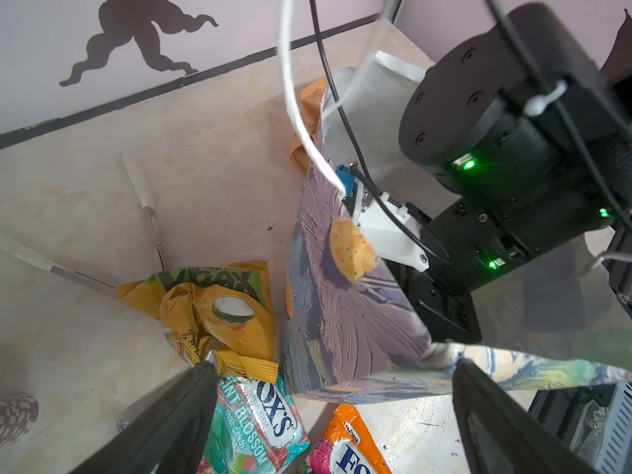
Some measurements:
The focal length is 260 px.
* **the teal-red pouch located at (261,431) lateral displacement from the fingertips (meters; use signs: + is left):** 0.071
* **the teal-red pouch located at (261,431) vertical displacement from gripper boresight, wrist camera (meters; count down as positive):** 0.210
* **fingertip proximity the orange pouch located at (347,443) or the crumpled gold wrapper located at (219,316):** crumpled gold wrapper
* **forward end effector travel left to the teal-red pouch located at (261,431) (meters):** 0.093
